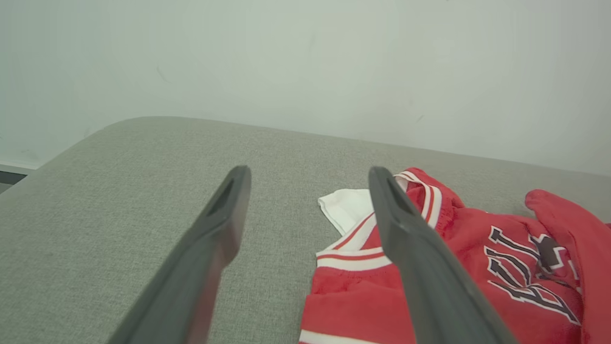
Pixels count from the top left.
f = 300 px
Comparing the point at (597, 205) and the point at (544, 155), the more distant object is the point at (544, 155).
Looking through the camera, the point at (114, 57) is about 59.5 cm away.
Measured from the camera, the closer of the point at (528, 18) and the point at (278, 136) is the point at (278, 136).
Of the point at (30, 63) and the point at (203, 291), the camera is closer to the point at (203, 291).
The distance of the point at (203, 291) from the point at (278, 136) is about 39.5 cm.
The Euclidean distance from the point at (544, 155) to the point at (114, 57) measures 100.4 cm.
The vector from the point at (528, 18) to the point at (597, 205) has a length of 37.9 cm.
